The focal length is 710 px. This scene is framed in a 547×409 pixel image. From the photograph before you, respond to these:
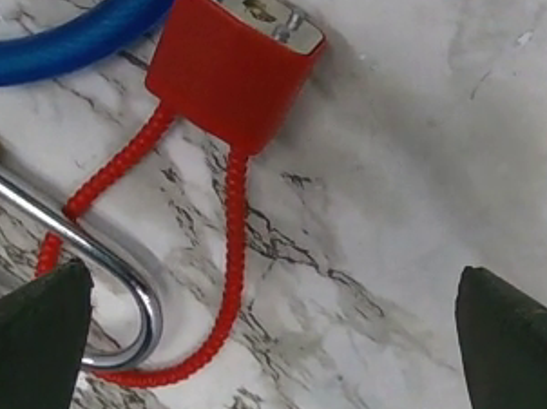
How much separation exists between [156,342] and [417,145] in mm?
103

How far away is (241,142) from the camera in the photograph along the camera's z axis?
0.557 ft

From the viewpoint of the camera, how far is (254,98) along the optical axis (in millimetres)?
162

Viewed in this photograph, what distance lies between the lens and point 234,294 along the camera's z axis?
0.690 feet

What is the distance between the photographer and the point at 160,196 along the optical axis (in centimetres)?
20.4

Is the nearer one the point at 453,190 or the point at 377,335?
the point at 453,190

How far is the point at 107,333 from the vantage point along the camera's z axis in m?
0.23

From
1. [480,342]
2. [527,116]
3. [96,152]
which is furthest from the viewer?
[96,152]

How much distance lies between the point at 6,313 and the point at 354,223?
10.2cm

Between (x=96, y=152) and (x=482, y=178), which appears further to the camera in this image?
(x=96, y=152)

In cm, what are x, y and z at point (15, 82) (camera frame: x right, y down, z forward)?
(-6.8, -3.2, 18.8)

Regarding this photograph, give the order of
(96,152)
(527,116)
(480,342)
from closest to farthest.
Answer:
(480,342), (527,116), (96,152)

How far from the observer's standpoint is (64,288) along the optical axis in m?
0.14

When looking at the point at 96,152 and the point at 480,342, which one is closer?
the point at 480,342

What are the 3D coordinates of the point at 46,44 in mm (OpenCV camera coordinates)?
(-57, -41, 181)

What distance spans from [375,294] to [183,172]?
0.06 m

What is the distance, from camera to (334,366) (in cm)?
21.8

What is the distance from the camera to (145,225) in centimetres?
21.0

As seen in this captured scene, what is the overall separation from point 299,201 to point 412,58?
1.96 inches

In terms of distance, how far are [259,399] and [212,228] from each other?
6.4 centimetres

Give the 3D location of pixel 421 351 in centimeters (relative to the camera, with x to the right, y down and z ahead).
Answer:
(4.4, 4.4, 20.8)

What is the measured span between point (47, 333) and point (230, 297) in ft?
0.28

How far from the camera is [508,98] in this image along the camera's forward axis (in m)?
0.17
